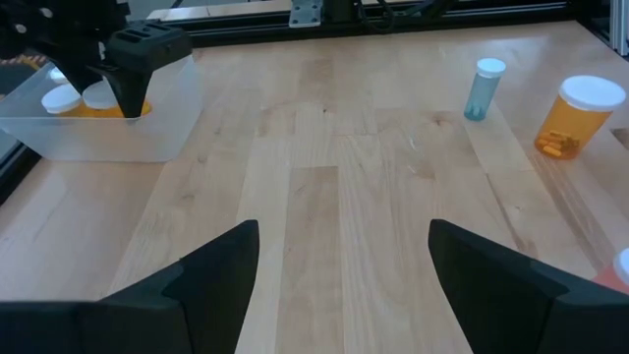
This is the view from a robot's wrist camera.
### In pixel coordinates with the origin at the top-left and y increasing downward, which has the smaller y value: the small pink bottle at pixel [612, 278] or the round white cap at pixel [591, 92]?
the round white cap

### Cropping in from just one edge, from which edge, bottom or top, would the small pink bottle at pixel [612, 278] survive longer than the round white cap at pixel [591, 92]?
top

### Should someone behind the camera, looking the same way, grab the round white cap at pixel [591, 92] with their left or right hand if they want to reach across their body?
left

